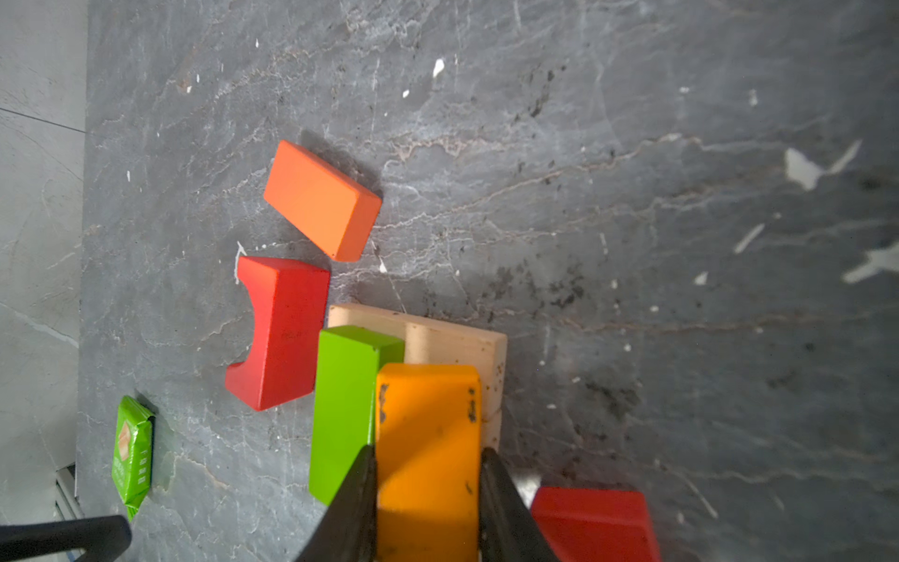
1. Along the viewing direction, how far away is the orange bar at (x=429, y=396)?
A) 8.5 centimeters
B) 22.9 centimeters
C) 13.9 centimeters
A
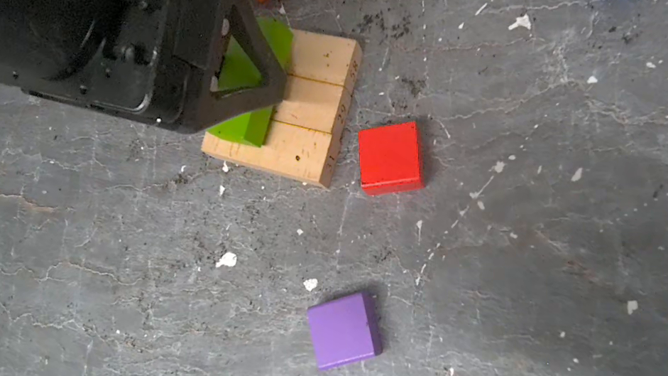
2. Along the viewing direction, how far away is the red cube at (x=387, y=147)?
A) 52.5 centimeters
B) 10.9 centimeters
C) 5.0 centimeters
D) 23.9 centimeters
D
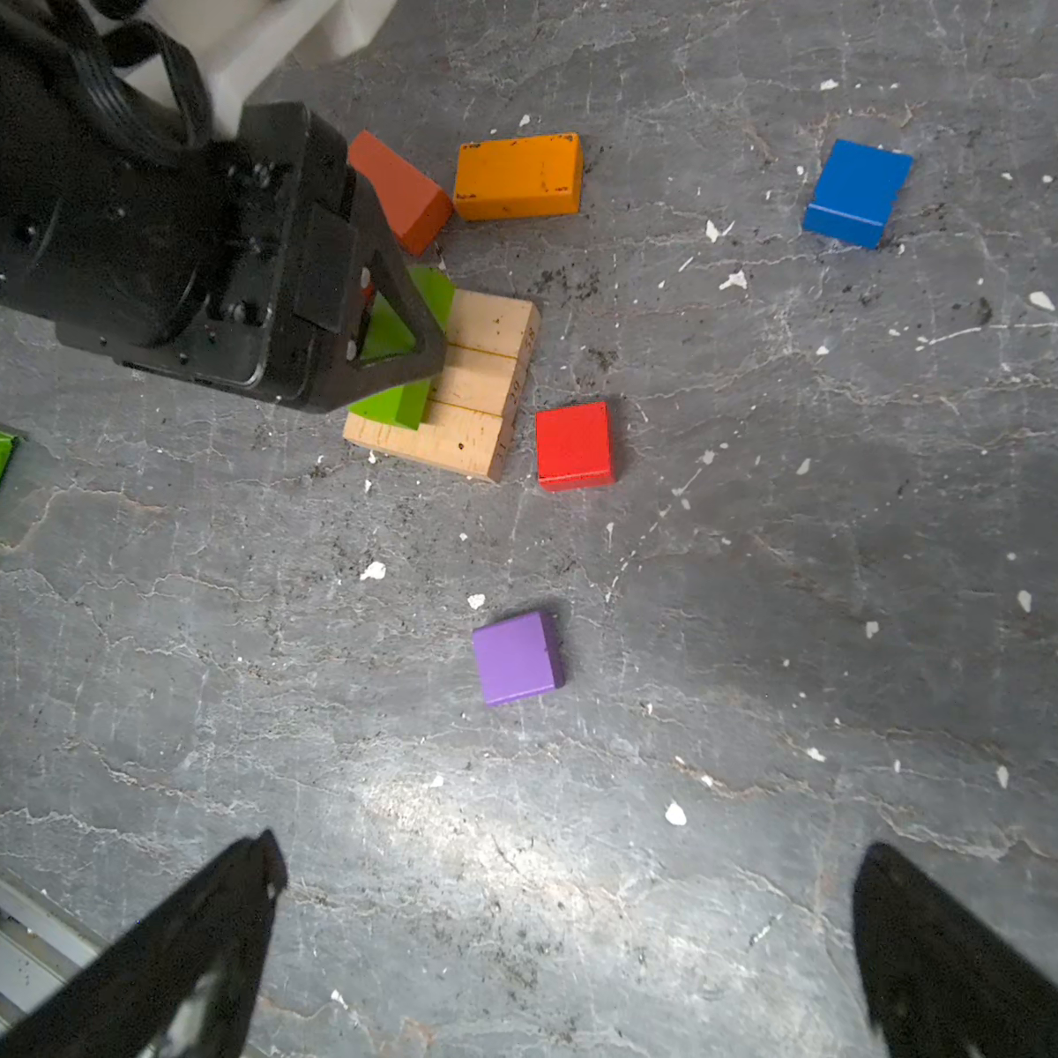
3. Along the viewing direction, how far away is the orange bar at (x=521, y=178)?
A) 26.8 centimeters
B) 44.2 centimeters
A
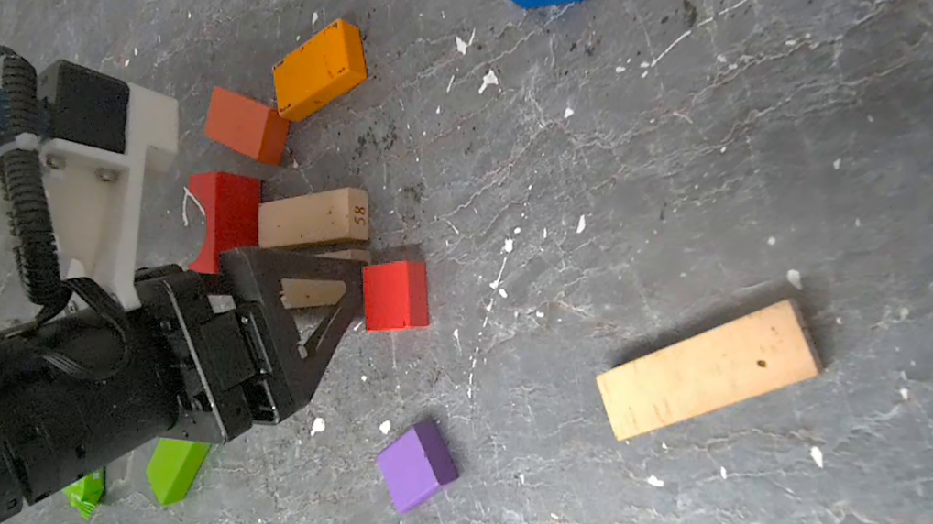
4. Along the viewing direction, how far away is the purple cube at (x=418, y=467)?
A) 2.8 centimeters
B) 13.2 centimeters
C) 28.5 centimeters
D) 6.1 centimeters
C
